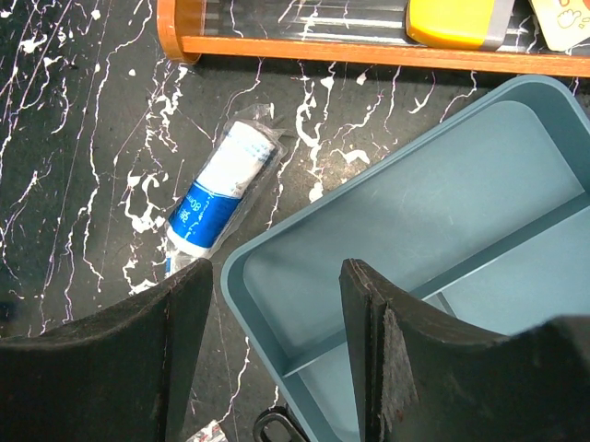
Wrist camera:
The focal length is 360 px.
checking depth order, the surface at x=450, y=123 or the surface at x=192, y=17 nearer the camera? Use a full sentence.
Between the surface at x=450, y=123 and the surface at x=192, y=17, the one more in the foreground is the surface at x=450, y=123.

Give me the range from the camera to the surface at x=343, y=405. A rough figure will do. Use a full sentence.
The distance between the lens and the surface at x=343, y=405 is 0.23 m.

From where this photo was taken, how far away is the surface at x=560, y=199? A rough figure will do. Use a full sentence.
Seen from the camera, the surface at x=560, y=199 lies at a depth of 0.21 m.

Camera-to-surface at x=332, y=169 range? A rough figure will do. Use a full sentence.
The distance between the camera and the surface at x=332, y=169 comes out to 0.23 m.

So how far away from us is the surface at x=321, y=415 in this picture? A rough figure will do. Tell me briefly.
The surface at x=321, y=415 is at a depth of 0.23 m.

